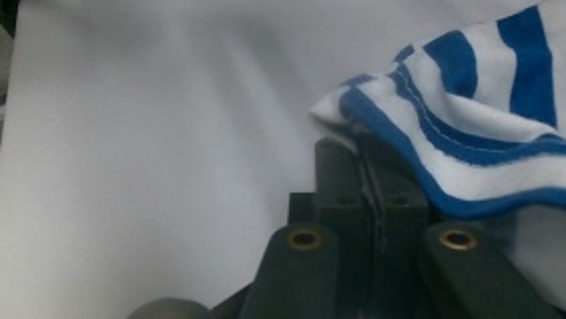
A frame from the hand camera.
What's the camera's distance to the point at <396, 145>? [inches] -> 3.6 inches
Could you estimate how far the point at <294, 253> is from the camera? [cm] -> 6.6 centimetres
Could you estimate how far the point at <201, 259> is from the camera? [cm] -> 14.4 centimetres
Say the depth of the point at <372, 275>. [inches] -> 3.1 inches
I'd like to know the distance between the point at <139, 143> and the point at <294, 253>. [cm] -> 12.9 centimetres
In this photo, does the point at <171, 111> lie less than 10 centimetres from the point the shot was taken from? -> no
